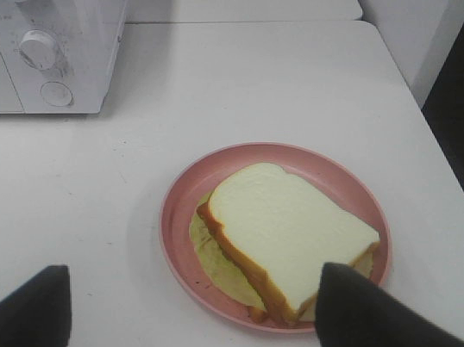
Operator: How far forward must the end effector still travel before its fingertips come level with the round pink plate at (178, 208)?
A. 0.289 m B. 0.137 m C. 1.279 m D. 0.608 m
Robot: A
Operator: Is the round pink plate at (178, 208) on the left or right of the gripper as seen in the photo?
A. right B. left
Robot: B
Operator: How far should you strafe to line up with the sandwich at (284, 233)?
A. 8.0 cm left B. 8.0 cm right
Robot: B
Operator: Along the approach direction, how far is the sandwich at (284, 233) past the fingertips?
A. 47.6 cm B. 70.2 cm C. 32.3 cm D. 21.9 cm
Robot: D
